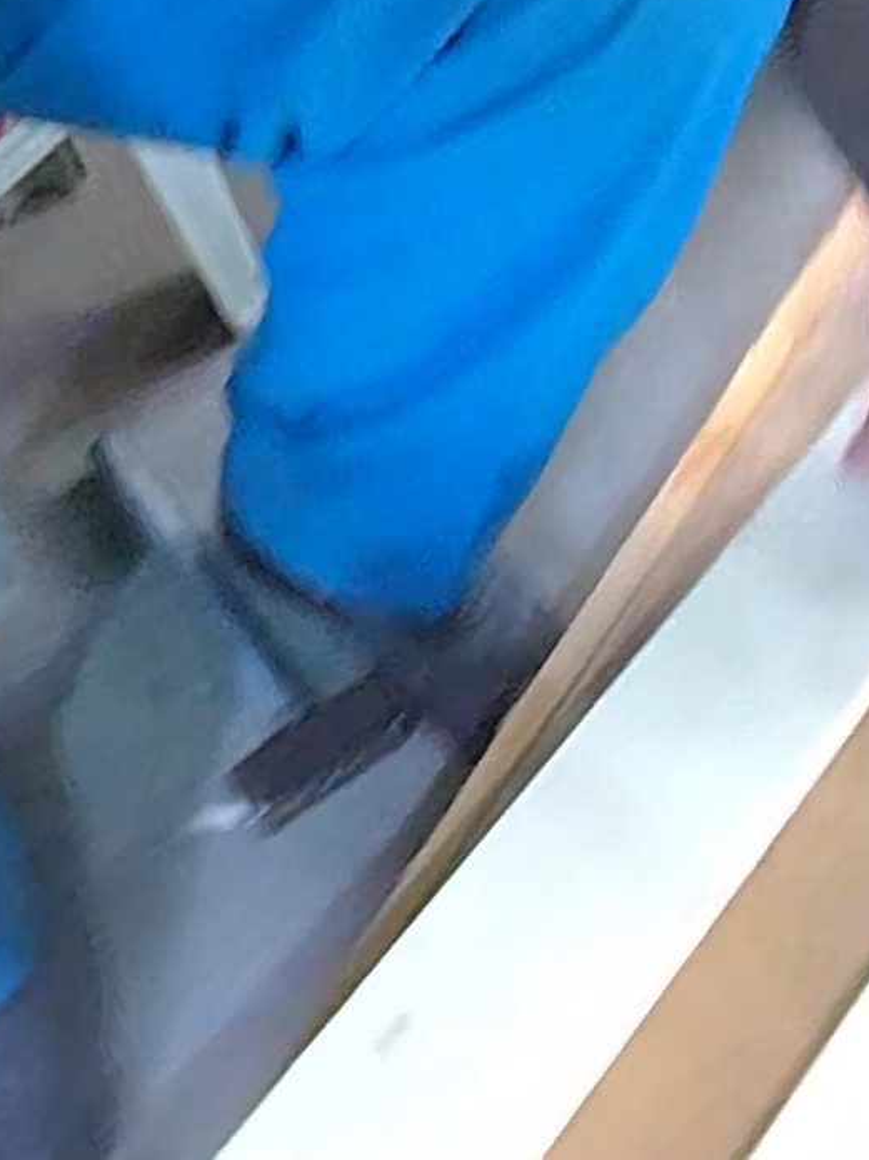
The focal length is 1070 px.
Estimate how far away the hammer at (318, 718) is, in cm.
64.2
